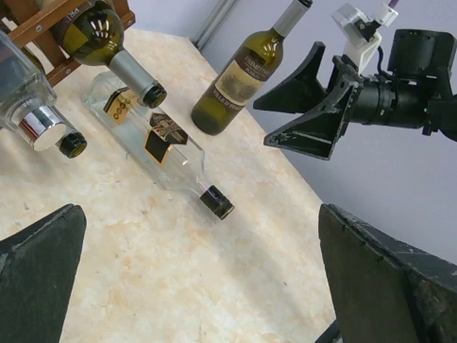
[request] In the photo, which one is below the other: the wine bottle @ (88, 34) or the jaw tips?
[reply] the jaw tips
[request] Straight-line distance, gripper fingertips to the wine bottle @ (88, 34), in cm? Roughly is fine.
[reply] approximately 37 cm
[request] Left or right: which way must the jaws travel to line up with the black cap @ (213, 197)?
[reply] right
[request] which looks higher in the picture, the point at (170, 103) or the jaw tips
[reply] the point at (170, 103)
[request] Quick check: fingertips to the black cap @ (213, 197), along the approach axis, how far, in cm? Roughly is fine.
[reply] approximately 26 cm
